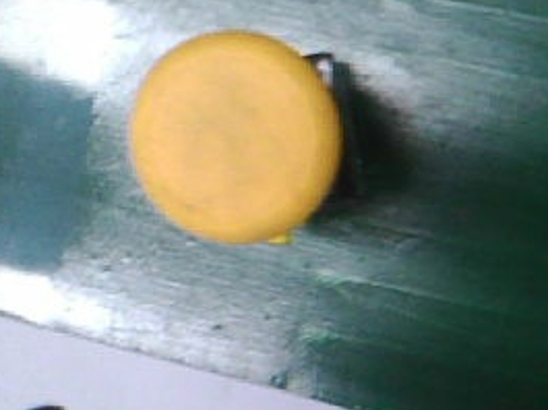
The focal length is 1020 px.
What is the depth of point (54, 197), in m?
0.256
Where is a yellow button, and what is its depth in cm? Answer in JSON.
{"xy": [240, 137], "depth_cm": 17.8}
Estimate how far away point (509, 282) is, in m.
0.250
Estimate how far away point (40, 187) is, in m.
0.256
